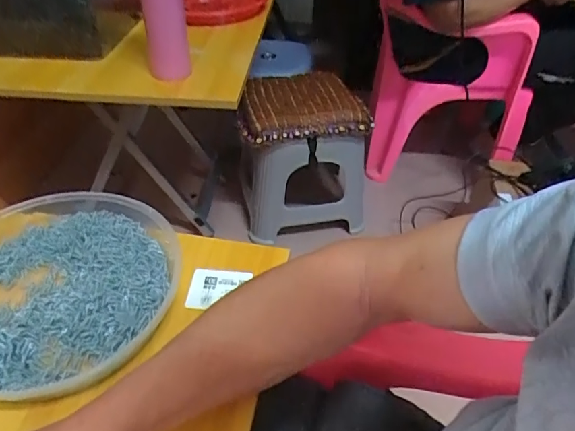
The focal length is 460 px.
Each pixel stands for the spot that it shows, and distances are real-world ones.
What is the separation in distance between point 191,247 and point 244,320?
0.192 m

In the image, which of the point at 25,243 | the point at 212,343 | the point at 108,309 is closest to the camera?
the point at 212,343

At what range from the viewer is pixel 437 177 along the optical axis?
4.757 feet

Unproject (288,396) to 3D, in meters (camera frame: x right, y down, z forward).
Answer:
(0.000, 0.158, 0.405)

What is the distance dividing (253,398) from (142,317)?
0.130 m

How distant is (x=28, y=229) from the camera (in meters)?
0.468

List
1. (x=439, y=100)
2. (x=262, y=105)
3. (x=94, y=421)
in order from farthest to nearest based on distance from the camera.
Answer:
(x=439, y=100), (x=262, y=105), (x=94, y=421)

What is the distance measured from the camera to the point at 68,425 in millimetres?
263

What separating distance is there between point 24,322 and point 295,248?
2.896ft

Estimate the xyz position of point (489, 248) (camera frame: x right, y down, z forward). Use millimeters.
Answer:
(122, 20, 289)

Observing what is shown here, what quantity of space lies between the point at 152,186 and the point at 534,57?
972mm

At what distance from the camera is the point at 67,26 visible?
812 millimetres

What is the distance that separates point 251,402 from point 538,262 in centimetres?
21.4

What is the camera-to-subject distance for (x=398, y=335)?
409 mm

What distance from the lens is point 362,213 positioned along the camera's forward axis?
1.322 metres

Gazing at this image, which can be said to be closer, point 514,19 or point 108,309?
point 108,309

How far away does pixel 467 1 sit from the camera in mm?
1026

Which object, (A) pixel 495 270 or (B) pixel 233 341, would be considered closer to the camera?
(A) pixel 495 270

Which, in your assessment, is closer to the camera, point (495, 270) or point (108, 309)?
point (495, 270)

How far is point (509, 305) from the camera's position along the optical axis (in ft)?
0.900

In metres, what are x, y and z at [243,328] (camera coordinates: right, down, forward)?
(-0.031, 0.079, 0.324)

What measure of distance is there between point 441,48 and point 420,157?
1.475ft

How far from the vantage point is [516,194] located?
1032 millimetres
